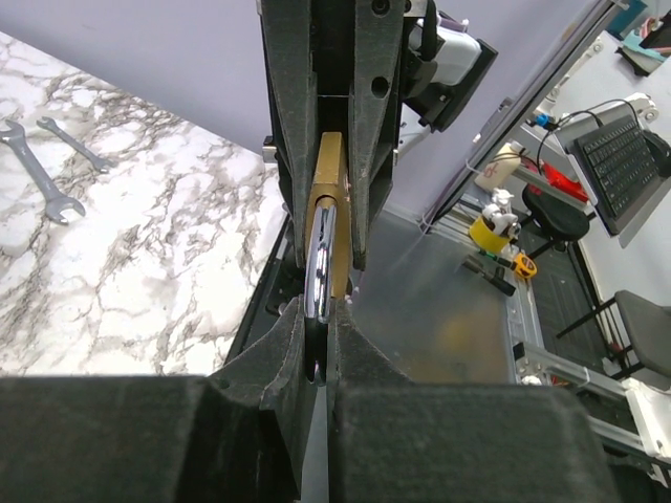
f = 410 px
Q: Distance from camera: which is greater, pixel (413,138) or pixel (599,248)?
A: pixel (599,248)
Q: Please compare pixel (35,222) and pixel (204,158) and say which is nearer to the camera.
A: pixel (35,222)
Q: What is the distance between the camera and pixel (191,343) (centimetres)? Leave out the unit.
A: 56.5
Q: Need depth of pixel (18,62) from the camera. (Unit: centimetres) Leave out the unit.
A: 74.4
